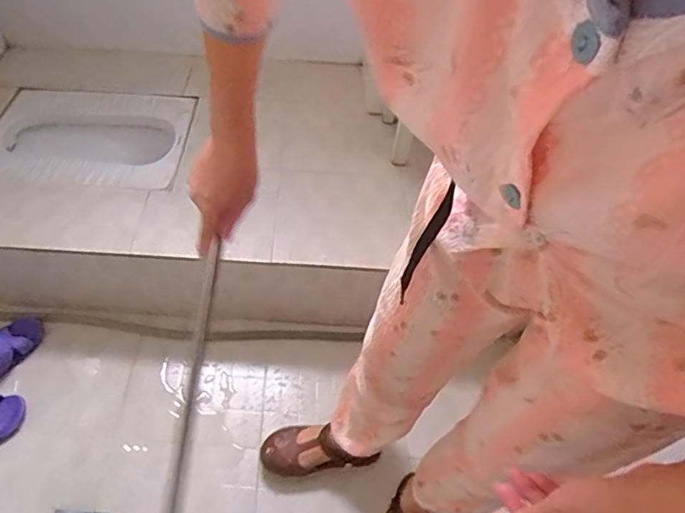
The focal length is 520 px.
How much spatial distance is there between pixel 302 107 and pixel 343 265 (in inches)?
24.79

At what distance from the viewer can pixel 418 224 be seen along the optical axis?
1.968ft

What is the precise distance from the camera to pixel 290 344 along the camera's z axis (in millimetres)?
1219

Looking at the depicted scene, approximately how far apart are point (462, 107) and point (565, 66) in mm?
66

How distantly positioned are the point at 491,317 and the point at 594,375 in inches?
5.77

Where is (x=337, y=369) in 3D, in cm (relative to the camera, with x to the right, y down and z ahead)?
(-1.5, 25.3, 119.8)

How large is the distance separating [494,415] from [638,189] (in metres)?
0.505

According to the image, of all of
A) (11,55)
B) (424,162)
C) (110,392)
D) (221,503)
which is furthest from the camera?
(11,55)

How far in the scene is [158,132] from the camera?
136.6 cm

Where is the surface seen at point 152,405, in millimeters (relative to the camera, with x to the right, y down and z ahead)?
(-420, 328, 1130)

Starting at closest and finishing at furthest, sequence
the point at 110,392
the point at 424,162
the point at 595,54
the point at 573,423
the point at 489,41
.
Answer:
the point at 595,54 < the point at 489,41 < the point at 573,423 < the point at 110,392 < the point at 424,162

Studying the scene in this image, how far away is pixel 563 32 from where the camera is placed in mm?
177

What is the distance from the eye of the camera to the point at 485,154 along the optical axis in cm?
25.8

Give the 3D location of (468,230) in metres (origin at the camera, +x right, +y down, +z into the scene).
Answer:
(0.117, -0.026, 0.515)

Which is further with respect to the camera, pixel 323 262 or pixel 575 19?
pixel 323 262

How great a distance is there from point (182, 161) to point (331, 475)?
2.660 feet

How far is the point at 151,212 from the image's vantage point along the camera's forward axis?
3.776 ft

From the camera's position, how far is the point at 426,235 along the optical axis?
53.7 cm

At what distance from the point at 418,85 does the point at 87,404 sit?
1.102 metres

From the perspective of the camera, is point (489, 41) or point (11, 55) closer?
point (489, 41)

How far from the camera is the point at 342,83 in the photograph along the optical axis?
62.37 inches

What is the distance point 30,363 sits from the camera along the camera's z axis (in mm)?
1142

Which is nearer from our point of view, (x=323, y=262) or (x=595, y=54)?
(x=595, y=54)
